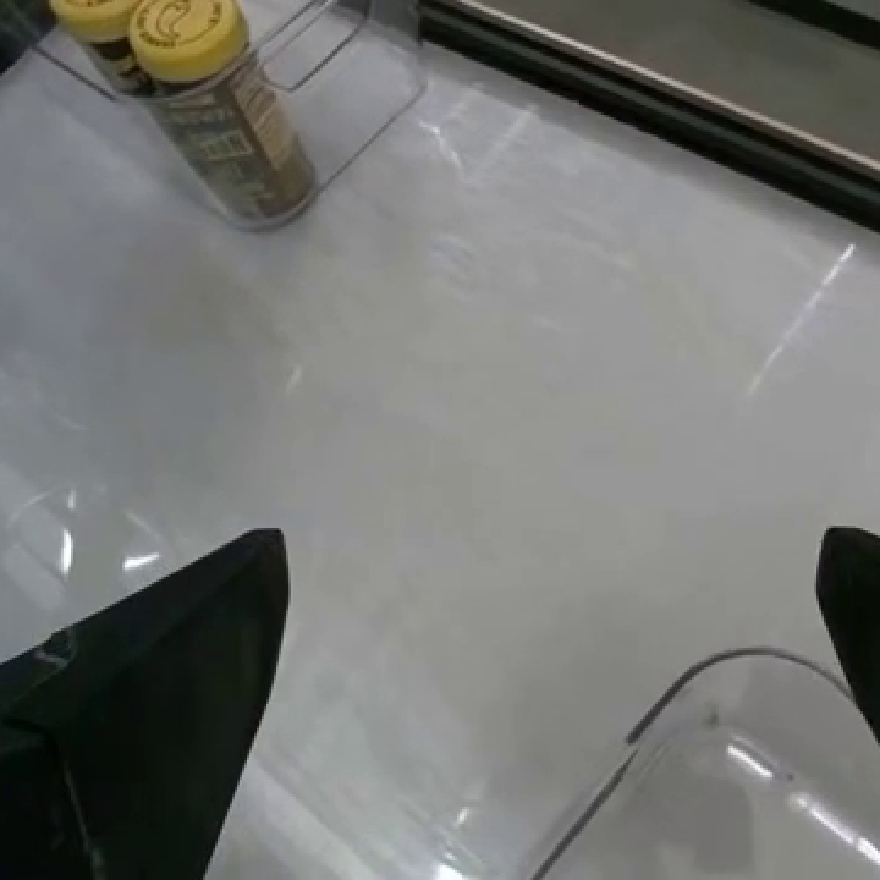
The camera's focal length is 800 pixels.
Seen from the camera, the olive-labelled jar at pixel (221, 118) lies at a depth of 0.364 m.
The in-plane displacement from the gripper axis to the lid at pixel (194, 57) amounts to 0.139 m to the left and 0.090 m up.
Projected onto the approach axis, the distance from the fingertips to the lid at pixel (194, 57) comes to 0.272 m.
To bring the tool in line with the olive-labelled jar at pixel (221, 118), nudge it left.
